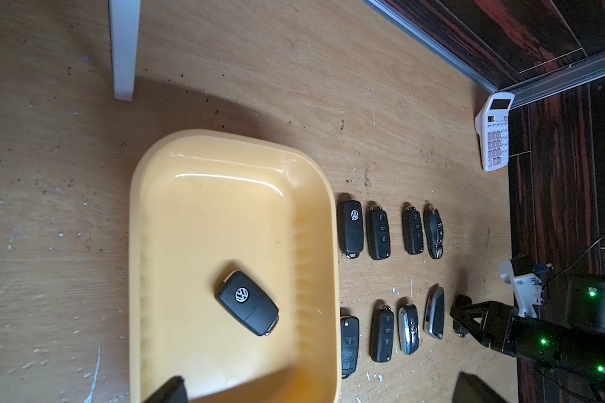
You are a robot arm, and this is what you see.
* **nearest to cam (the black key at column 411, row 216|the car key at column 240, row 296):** The car key
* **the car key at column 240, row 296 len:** 2.6 inches
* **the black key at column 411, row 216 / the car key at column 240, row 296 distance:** 11.4 inches
